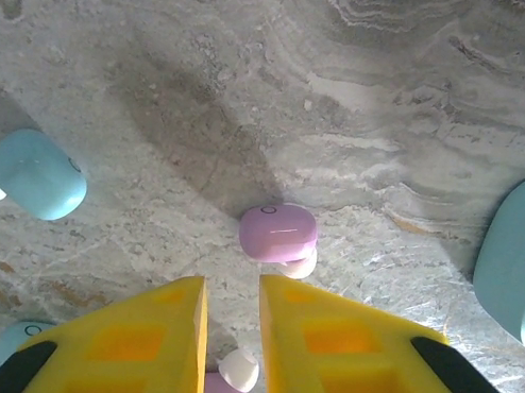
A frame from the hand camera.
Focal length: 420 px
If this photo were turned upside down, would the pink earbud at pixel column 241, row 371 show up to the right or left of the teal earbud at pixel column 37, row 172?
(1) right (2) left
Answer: 2
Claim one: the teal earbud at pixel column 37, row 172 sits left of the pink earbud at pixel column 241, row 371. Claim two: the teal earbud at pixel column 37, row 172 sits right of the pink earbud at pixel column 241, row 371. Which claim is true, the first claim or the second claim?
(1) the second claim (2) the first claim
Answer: 2
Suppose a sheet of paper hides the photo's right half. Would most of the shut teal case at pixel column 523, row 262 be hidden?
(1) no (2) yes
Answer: 2
